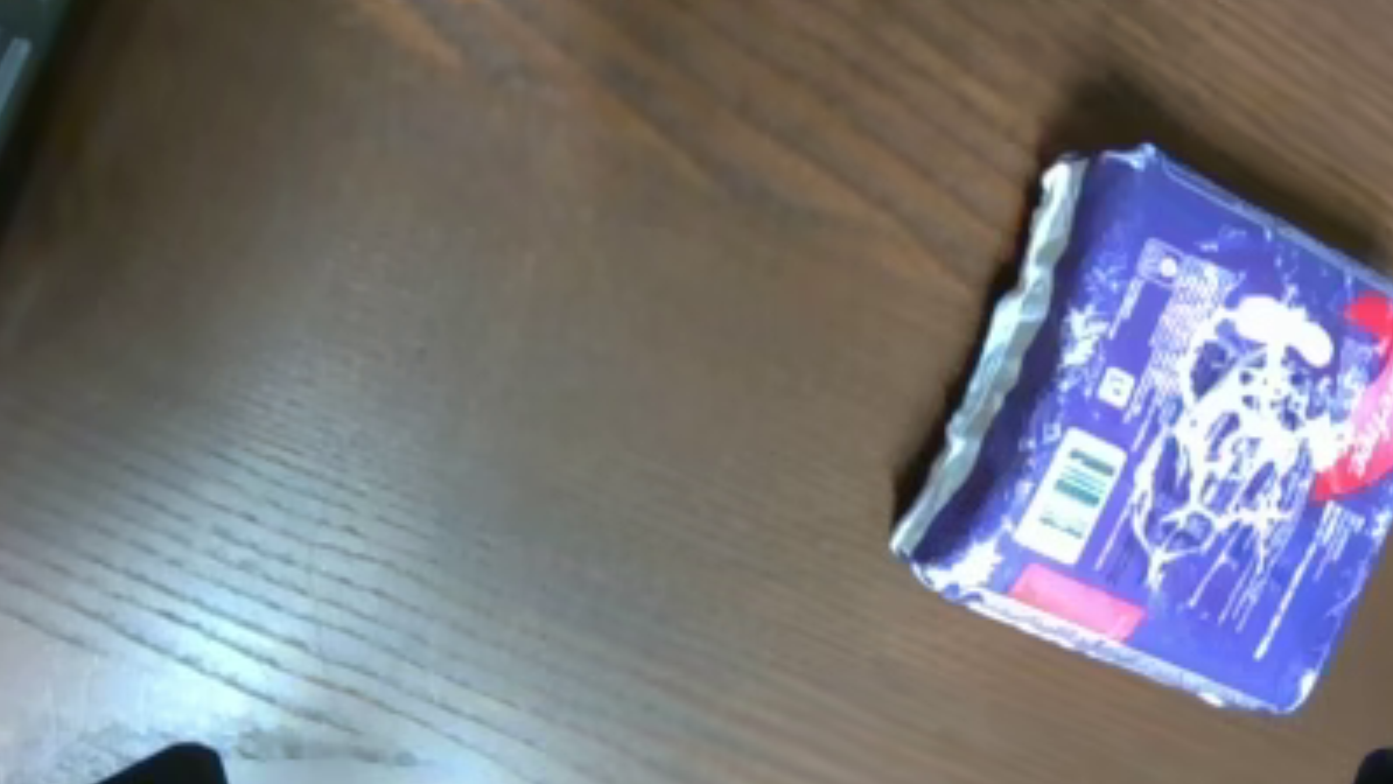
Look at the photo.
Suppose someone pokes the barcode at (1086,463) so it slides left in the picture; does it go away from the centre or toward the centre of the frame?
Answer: Toward the centre
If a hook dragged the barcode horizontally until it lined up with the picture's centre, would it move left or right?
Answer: Left
